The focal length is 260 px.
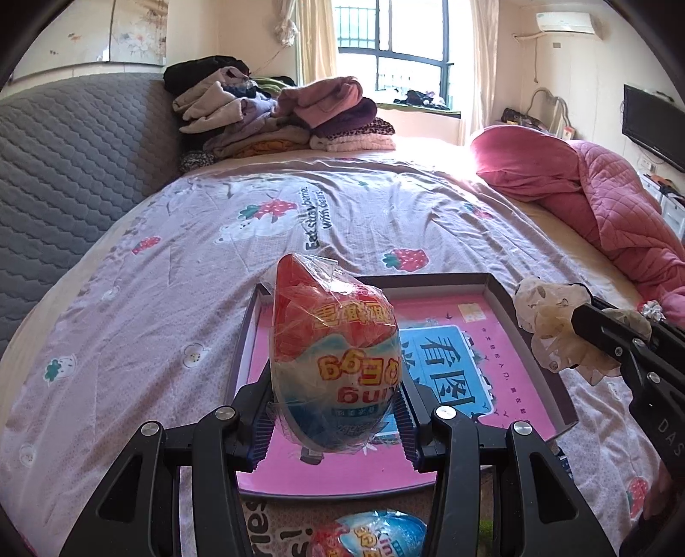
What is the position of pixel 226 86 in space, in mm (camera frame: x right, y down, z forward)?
(-502, -929, 832)

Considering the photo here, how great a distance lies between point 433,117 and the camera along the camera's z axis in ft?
7.209

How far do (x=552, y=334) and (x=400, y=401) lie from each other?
0.341 feet

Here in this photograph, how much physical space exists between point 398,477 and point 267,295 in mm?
237

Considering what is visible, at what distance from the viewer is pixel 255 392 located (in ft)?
0.289

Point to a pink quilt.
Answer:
(600, 193)

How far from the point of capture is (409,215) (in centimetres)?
48.1

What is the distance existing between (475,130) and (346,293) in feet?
9.753

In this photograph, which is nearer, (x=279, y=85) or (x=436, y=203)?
(x=436, y=203)

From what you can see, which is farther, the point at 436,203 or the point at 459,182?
the point at 459,182

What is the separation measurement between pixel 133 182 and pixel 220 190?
436 millimetres

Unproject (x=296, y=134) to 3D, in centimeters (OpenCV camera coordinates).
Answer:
(-17.9, -69.1, 98.8)

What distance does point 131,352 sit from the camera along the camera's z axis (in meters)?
0.237

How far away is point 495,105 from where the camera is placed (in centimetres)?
197.9

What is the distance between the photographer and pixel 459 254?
39.0cm

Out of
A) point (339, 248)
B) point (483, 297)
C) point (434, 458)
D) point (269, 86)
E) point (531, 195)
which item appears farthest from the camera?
point (269, 86)

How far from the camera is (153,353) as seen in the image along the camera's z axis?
0.786 ft

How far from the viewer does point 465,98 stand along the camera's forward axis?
77.88 inches
